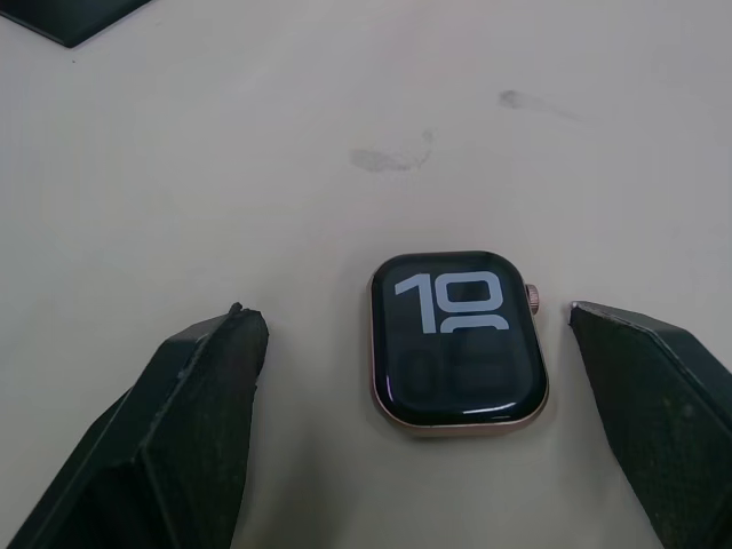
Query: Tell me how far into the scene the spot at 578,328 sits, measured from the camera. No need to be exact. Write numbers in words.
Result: Nine centimetres
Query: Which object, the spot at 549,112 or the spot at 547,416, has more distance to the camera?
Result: The spot at 549,112
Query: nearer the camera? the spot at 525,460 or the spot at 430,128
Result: The spot at 525,460
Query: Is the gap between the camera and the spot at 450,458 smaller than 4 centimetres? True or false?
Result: False
